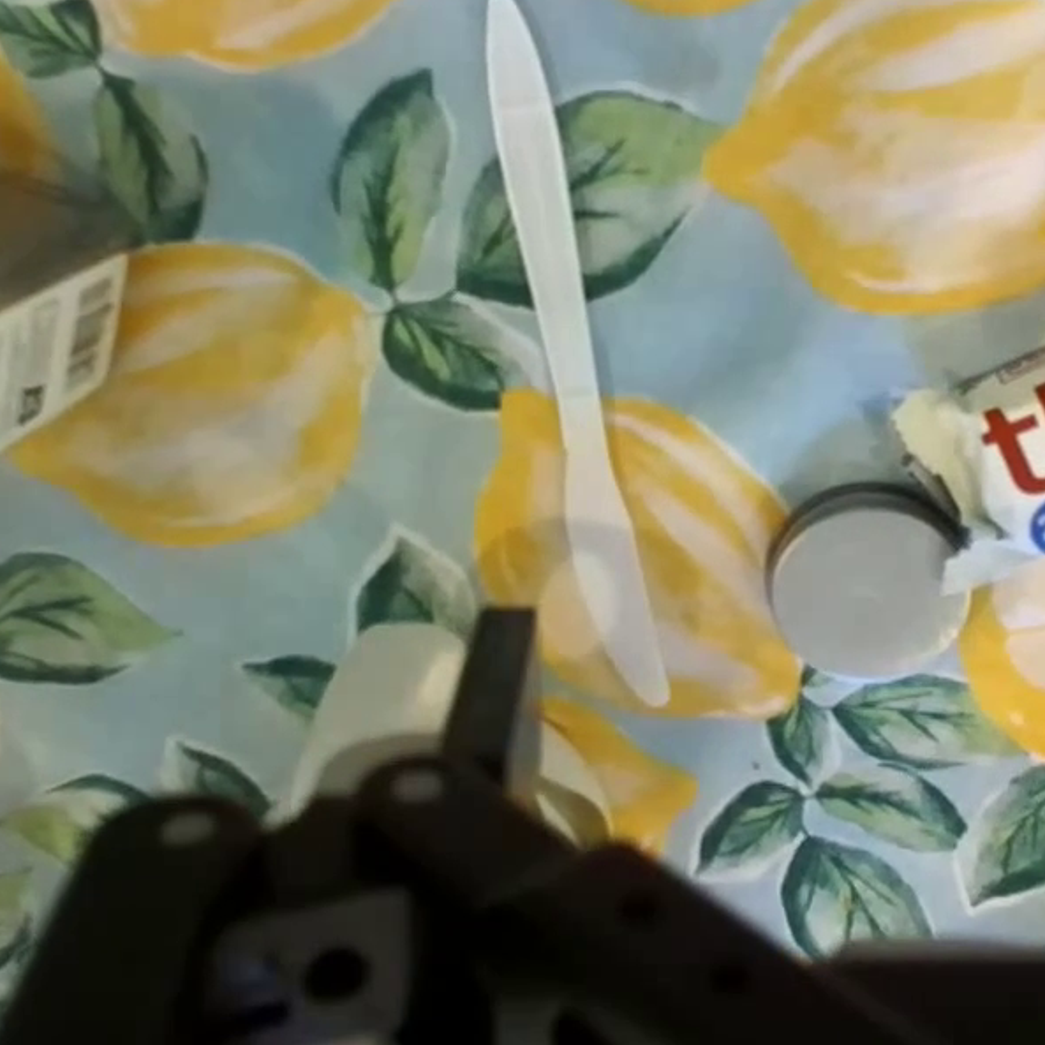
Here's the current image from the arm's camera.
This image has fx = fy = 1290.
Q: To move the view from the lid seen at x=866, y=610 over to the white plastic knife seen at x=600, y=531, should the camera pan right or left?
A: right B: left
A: B
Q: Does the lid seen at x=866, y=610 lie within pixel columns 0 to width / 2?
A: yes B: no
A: B
